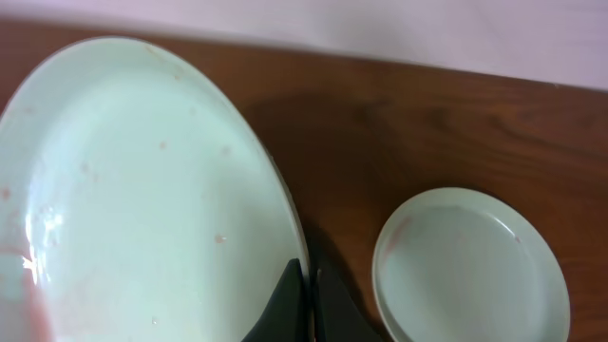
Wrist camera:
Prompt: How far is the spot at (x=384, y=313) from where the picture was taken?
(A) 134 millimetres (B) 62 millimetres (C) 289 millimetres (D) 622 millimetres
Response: C

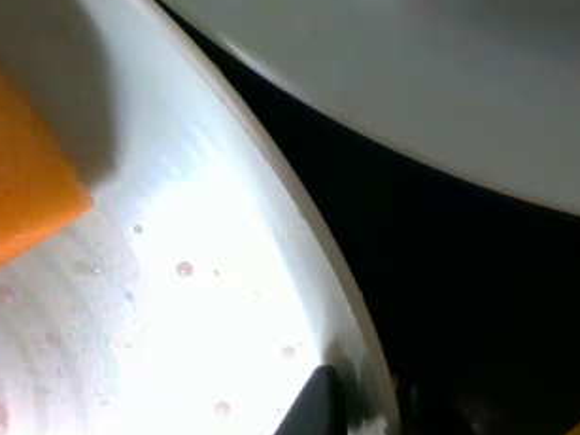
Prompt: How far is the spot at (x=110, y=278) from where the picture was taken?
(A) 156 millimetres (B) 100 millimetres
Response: B

